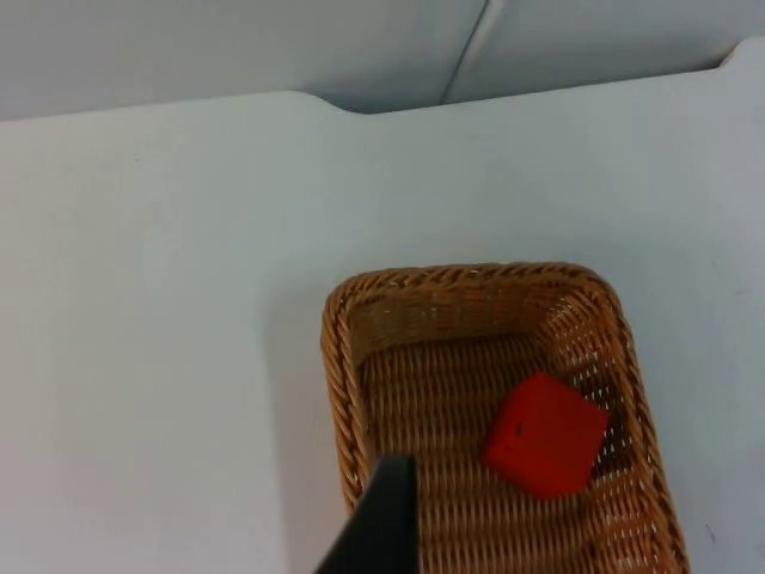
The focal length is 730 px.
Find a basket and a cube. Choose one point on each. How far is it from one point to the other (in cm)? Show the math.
Basket: at (337, 372), depth: about 39.1 cm
Cube: at (545, 433), depth: about 40.3 cm
Offset across the image: about 11.8 cm
Depth offset = 40.3 - 39.1 = 1.2 cm
Straight-line distance = sqrt(offset across the image^2 + depth offset^2) = sqrt(11.8^2 + 1.2^2) = 11.9 cm
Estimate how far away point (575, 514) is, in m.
0.45
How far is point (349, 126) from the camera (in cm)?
53.5
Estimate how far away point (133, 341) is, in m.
0.44
